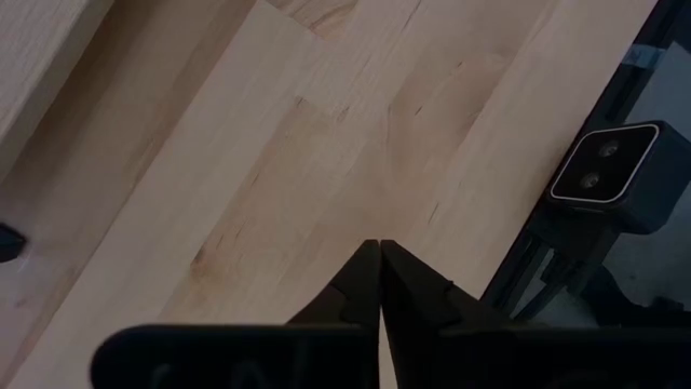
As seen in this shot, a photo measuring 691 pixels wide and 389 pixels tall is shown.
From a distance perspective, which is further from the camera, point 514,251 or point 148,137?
point 514,251

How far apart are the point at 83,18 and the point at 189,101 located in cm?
5.4

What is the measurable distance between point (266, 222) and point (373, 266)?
0.12m

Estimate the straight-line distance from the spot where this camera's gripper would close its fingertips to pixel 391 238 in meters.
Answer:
0.09

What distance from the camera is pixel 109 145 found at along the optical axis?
182mm

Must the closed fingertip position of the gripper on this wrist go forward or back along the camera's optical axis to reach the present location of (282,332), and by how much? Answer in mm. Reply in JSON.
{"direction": "back", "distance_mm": 74}

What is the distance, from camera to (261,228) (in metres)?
0.19

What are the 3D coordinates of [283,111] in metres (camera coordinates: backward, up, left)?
(-0.190, 0.047, 0.035)

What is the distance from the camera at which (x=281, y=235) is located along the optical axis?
19.2cm

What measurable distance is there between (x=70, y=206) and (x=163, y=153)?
0.179 ft

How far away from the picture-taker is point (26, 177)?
0.18 metres

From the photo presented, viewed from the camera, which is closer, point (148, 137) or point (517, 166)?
point (148, 137)

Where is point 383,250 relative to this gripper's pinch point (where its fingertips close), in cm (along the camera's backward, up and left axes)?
(1.3, 0.5, 0.0)

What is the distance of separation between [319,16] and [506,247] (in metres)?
0.17

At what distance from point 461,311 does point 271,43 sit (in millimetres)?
175

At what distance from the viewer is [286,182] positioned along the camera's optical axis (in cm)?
19.1

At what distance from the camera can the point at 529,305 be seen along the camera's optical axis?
19.8 centimetres

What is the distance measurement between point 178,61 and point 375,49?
0.348 ft

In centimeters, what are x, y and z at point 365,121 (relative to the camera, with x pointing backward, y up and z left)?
(-19.5, 4.2, -1.0)

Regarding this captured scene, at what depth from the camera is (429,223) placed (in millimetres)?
200

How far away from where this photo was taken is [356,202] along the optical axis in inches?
7.70

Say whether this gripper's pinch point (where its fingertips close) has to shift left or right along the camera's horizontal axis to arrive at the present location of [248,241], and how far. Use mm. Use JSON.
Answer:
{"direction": "left", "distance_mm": 64}

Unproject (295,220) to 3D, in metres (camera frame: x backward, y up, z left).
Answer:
(-0.192, -0.013, 0.029)

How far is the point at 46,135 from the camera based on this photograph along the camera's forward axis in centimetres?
17.9
